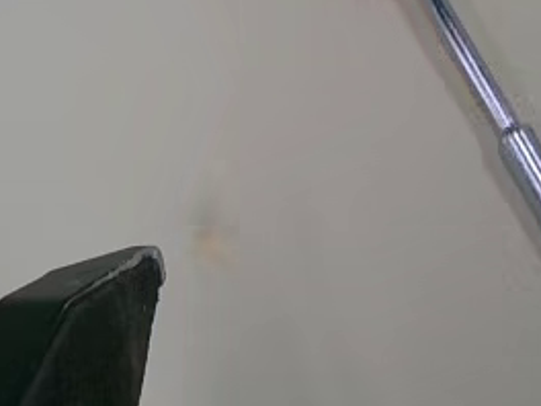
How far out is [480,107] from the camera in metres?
0.199

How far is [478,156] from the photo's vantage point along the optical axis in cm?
19.4

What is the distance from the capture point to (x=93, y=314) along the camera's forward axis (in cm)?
8.0

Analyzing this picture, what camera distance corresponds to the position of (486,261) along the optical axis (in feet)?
0.608

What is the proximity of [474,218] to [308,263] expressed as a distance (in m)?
0.041

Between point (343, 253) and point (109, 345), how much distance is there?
10.7 centimetres

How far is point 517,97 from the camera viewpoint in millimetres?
199

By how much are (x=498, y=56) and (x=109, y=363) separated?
151 mm

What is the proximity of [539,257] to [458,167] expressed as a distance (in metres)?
0.029

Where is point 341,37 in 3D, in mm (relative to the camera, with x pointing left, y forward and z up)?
(-18, 207, 42)

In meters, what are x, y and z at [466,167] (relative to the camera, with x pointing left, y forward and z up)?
(-0.048, 0.194, 0.009)

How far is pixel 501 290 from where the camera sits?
0.183 meters

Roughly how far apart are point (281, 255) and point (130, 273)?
96mm

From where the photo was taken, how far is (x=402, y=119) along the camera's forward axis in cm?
19.7

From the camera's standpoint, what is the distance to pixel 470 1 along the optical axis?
0.691 feet

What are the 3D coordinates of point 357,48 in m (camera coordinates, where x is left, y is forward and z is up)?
(-0.022, 0.206, 0.039)

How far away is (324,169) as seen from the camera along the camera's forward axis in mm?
194
